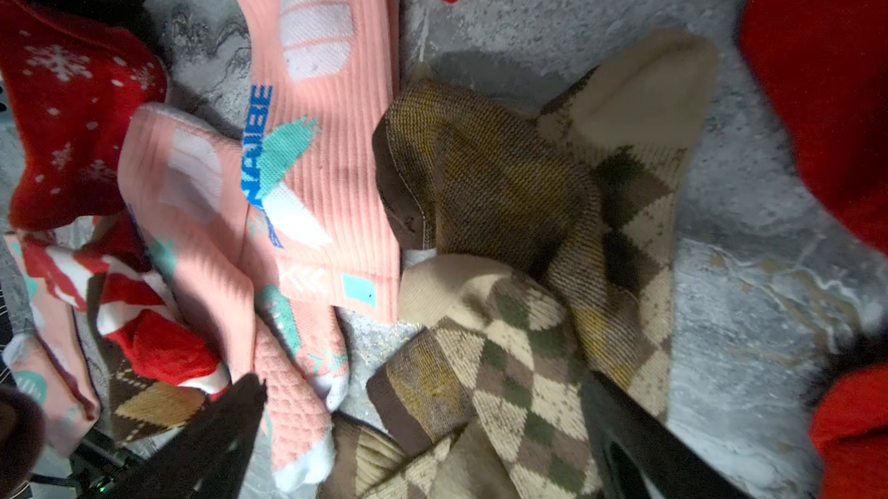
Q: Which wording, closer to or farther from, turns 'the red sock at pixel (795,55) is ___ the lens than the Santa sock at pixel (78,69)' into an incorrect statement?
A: farther from
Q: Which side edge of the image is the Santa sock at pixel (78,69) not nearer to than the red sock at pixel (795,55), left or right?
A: right
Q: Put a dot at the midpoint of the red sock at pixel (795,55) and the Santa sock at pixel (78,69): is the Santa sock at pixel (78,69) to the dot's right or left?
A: left
